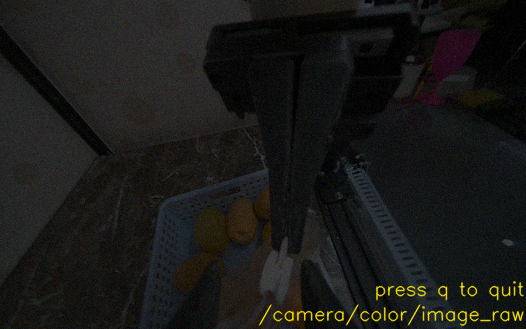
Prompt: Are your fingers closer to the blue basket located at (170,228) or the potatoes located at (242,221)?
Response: the potatoes

